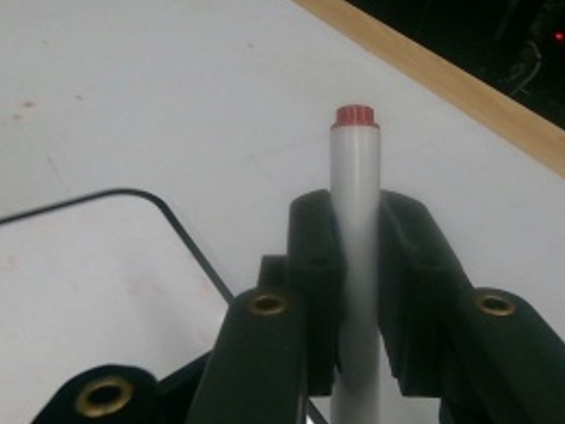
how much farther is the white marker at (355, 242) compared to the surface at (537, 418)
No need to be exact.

Depth difference is 46mm.

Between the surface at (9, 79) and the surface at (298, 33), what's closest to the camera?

The surface at (9, 79).

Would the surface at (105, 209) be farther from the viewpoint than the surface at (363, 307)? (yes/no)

Yes

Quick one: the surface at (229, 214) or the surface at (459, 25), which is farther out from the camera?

The farther one is the surface at (459, 25).

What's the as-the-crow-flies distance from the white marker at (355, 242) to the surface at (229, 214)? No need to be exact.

It's about 115mm.

